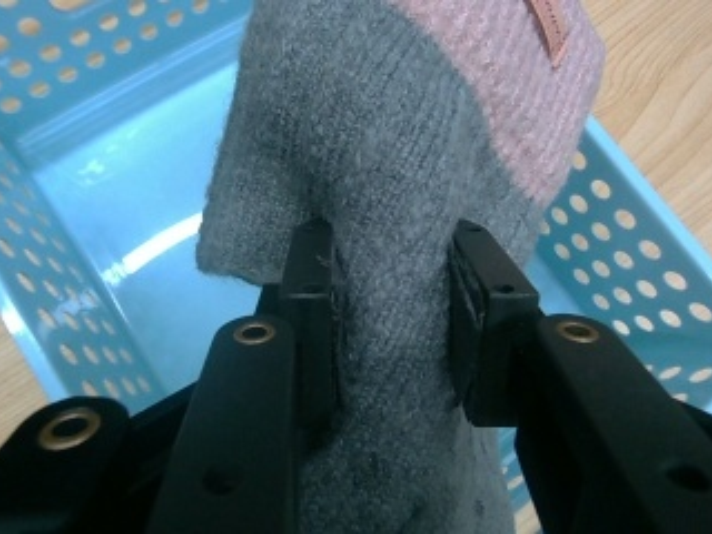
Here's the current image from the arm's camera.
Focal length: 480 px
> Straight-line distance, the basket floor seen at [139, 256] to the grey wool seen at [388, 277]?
188 mm
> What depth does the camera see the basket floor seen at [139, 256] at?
240 mm
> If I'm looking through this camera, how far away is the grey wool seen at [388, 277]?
91 mm
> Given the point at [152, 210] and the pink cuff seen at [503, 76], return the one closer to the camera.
the pink cuff seen at [503, 76]
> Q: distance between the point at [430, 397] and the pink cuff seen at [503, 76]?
67 mm
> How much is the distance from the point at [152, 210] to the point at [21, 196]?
56 mm
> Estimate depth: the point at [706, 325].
186 mm
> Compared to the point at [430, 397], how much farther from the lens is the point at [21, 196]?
120 mm
